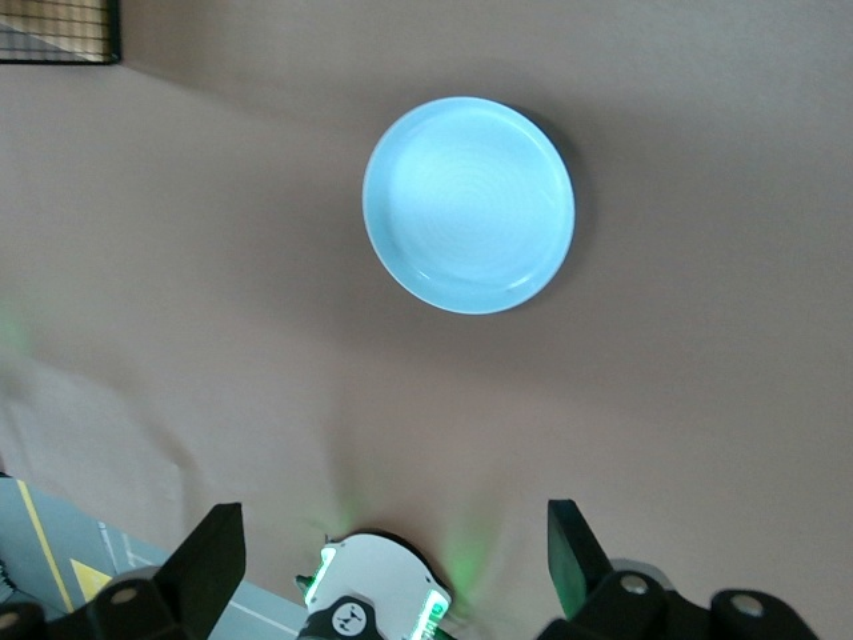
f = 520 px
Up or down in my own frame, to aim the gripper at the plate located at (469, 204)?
up

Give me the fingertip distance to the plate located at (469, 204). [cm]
32.7 cm

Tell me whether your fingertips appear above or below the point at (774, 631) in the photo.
above

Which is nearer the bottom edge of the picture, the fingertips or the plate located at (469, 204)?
the fingertips

